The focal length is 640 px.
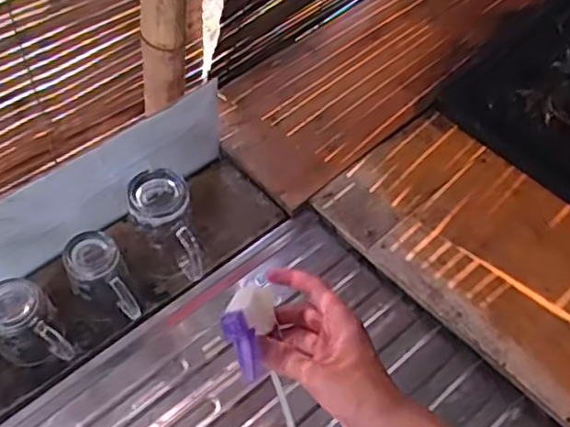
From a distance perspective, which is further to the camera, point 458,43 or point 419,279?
point 458,43

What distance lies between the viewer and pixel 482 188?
81.8cm

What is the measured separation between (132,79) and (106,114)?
6.1 centimetres

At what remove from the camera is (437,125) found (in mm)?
882

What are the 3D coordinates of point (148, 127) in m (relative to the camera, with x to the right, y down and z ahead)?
(-0.157, -0.099, 0.731)

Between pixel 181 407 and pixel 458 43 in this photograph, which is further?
pixel 458 43

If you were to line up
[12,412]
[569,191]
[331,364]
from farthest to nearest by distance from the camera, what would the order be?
[569,191] > [12,412] > [331,364]

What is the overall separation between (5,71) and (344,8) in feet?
1.858

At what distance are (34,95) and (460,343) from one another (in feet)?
1.842

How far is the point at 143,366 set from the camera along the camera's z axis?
0.773 meters

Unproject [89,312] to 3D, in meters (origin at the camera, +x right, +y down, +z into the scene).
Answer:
(-0.229, 0.117, 0.746)

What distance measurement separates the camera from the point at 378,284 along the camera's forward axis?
77.9 centimetres

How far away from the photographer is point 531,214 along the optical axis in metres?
0.802

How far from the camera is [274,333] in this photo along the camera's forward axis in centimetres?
51.0

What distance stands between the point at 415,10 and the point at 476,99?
221mm

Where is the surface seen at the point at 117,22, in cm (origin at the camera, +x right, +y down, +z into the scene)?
(-19.0, -21.7, 72.2)

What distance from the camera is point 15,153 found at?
76.9cm

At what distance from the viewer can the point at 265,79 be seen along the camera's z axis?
0.933 meters

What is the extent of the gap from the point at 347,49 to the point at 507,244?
387mm

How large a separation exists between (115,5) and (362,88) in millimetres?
373

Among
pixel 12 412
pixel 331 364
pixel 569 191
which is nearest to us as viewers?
pixel 331 364

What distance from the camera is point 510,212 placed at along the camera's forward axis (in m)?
0.803

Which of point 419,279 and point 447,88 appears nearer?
point 419,279
